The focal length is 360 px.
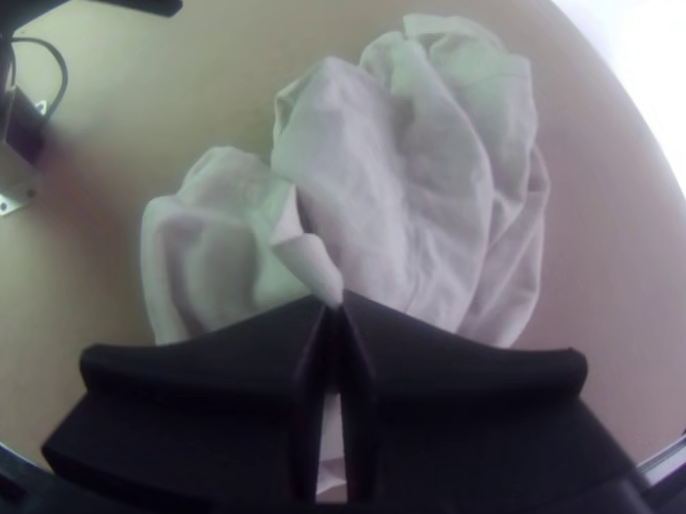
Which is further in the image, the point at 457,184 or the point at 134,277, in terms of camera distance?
the point at 134,277

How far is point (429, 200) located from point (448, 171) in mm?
20

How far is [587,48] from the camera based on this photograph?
0.324 meters

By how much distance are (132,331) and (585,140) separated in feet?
1.366

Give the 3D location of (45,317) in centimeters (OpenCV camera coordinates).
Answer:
(-22.1, 5.6, 19.7)

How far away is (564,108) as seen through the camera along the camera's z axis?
0.287 metres

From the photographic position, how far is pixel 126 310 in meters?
0.208

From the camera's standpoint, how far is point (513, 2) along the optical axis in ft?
1.080

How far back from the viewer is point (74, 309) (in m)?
0.203

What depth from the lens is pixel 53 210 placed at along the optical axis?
217 millimetres

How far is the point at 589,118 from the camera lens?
288 millimetres

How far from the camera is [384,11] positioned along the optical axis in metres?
0.296

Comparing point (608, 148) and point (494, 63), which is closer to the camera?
point (494, 63)

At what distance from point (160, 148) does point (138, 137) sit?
0.082 ft

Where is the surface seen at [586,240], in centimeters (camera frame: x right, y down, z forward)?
(20.5, -0.6, 25.2)

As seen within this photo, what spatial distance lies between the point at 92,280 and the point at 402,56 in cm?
26.7

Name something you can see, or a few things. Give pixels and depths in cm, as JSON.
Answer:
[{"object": "shirt", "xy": [418, 205], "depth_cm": 17.2}]

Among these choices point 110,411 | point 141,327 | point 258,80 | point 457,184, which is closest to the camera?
point 110,411
